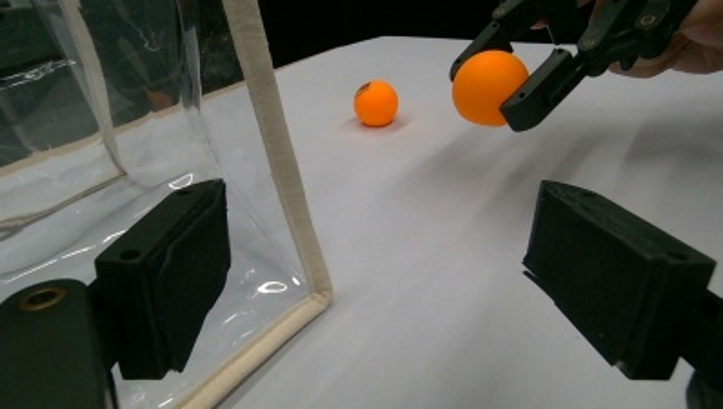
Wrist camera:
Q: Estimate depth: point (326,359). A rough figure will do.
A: 16 cm
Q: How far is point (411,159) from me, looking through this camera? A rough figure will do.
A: 31 cm
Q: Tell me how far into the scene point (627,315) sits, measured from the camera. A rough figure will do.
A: 7 cm
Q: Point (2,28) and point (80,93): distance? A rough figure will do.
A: 5 cm
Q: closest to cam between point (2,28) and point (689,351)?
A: Point (689,351)
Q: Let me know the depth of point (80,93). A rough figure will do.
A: 28 cm
